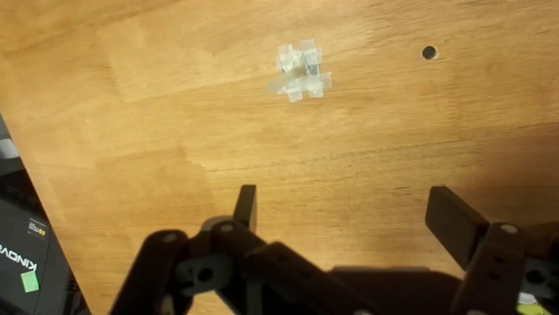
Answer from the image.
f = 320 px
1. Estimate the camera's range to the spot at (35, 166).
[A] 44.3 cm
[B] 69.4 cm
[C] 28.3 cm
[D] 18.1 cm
[A]
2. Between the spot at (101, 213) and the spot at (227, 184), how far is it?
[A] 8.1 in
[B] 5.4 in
[A]
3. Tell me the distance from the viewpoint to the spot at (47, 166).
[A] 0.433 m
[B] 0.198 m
[A]
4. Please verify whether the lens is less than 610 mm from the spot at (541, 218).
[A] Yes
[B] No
[A]
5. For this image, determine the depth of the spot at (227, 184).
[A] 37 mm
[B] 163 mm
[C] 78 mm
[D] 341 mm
[D]
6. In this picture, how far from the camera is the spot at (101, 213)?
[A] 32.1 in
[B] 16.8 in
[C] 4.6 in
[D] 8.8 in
[B]
